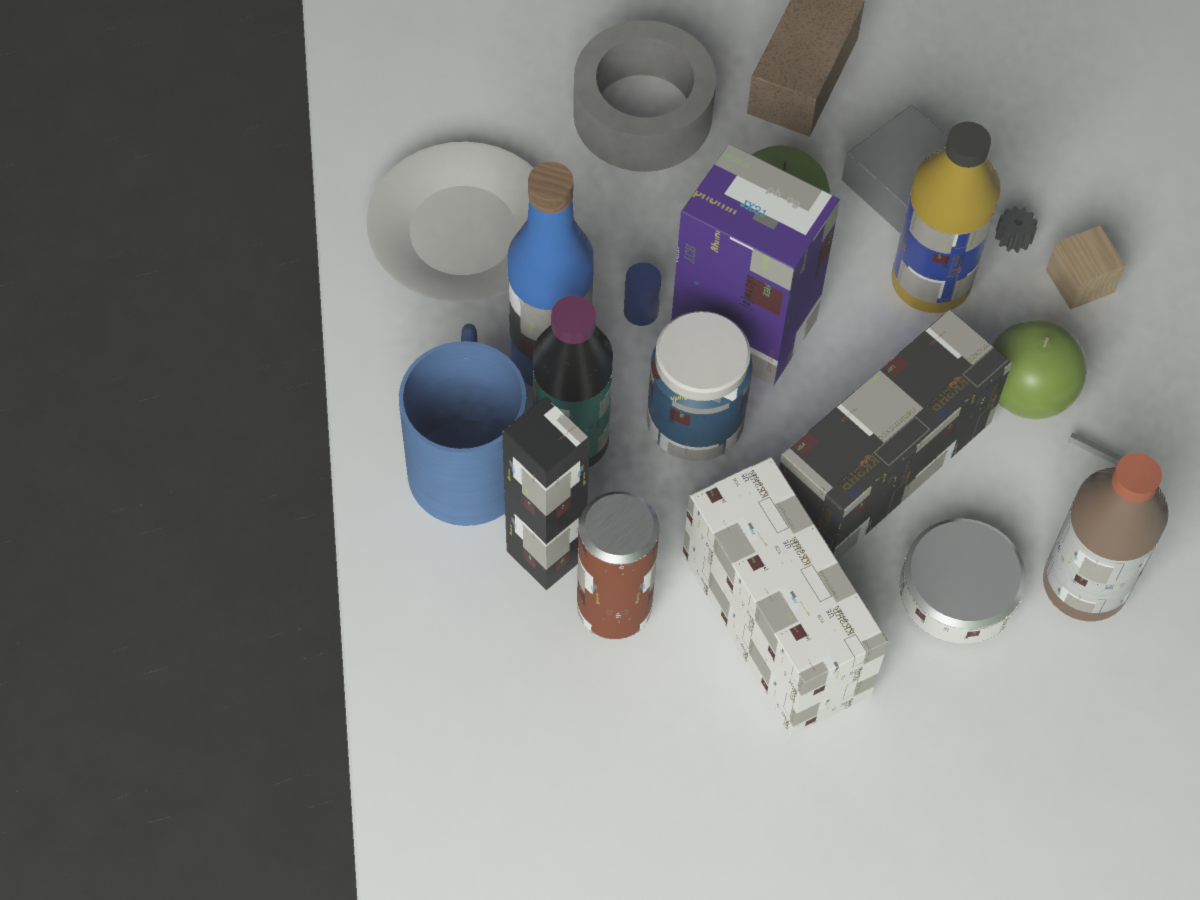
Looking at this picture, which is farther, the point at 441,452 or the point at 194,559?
the point at 194,559

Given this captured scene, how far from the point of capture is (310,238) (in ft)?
9.00

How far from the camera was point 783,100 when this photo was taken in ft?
6.00

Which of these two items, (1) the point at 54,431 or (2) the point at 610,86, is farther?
(1) the point at 54,431

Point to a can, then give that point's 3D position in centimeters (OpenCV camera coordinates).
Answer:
(616, 564), at (1.1, 7.5, 153.9)

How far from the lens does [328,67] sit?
6.165 ft

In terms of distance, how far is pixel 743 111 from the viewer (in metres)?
1.87

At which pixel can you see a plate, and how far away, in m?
(450, 220), 1.809 m

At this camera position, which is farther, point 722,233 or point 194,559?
point 194,559

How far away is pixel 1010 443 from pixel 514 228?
41.0 centimetres

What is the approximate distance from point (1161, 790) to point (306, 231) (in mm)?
1434

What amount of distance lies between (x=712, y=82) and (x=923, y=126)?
166 millimetres

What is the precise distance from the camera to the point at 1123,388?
1756 millimetres

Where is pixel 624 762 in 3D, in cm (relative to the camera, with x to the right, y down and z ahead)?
(1.7, 21.4, 161.2)

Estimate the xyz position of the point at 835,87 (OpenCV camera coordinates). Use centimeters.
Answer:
(18.8, -28.9, 188.0)

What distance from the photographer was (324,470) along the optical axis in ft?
8.54

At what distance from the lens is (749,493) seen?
159.9 centimetres

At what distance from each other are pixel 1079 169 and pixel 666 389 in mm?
424

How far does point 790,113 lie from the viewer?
1841 millimetres
